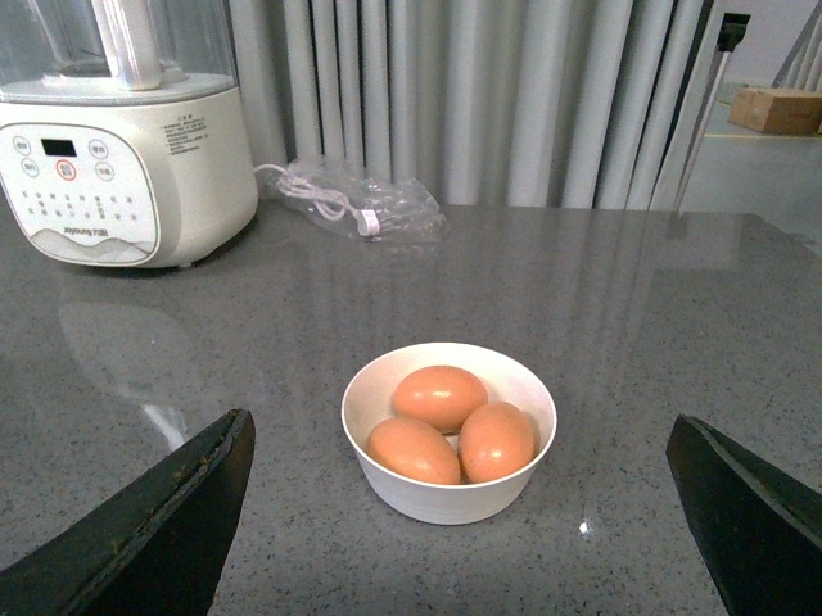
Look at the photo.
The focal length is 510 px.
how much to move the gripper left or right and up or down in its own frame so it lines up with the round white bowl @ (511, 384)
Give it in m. right 0.053 / down 0.126
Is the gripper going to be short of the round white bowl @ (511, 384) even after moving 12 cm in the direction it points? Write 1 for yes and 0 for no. 1
